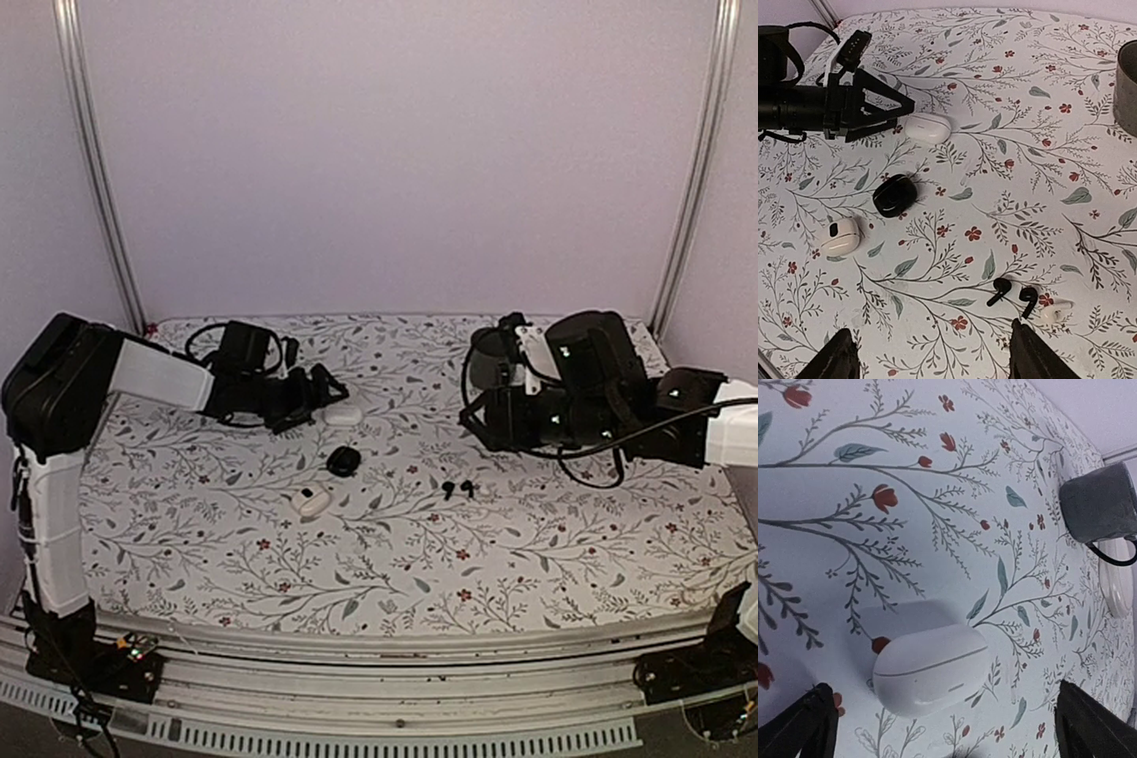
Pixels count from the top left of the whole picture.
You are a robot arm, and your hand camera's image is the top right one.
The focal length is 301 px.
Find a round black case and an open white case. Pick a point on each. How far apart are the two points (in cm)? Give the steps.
Round black case: at (893, 194), depth: about 34.9 cm
Open white case: at (842, 237), depth: about 34.7 cm
Offset in the image plane: about 8.0 cm
Depth offset = 34.9 - 34.7 = 0.2 cm
Total distance = sqrt(offset in the image plane^2 + depth offset^2) = sqrt(8.0^2 + 0.2^2) = 8.0 cm
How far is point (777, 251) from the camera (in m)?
0.404
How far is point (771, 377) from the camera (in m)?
0.311
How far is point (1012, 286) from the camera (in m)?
0.279
